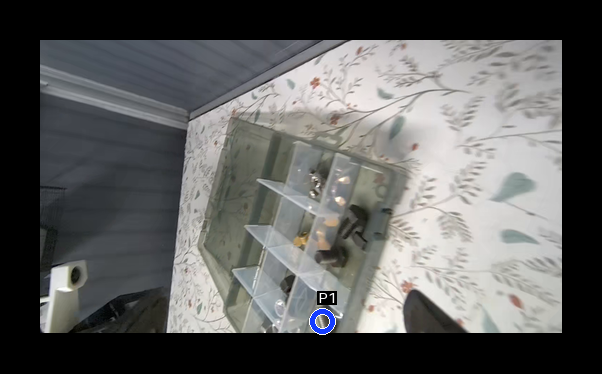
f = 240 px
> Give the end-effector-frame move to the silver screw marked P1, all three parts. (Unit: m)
0.049 m to the right; 0.214 m down; 0.125 m forward.
